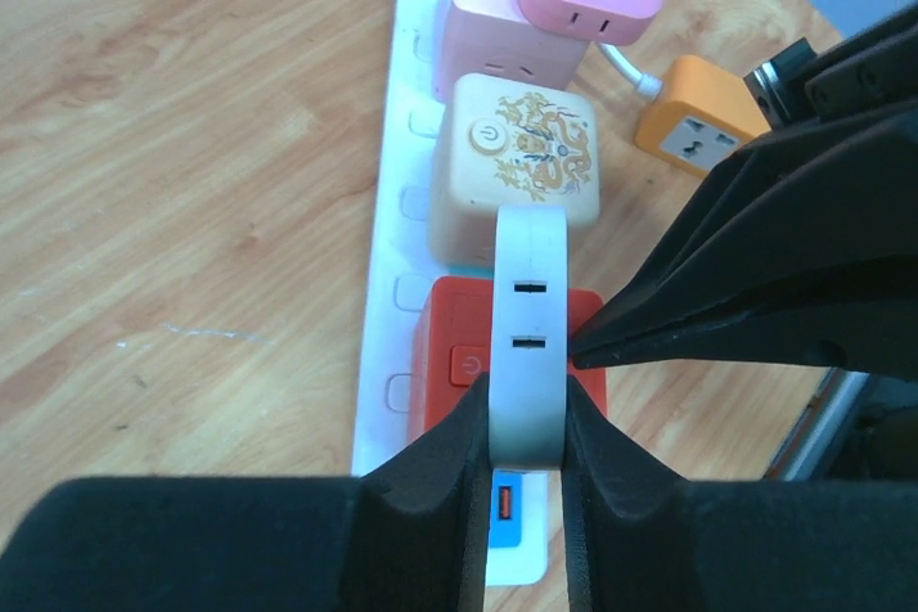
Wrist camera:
How much is the width of the white strip at (527, 372)?
The span of the white strip at (527, 372) from edge to edge is 0.016 metres.
Please tell me how long the white strip at (527, 372) is.
The maximum extent of the white strip at (527, 372) is roughly 0.058 metres.
Distance of the white strip at (527, 372) from the lens?
The camera sees the white strip at (527, 372) at a depth of 0.117 metres.
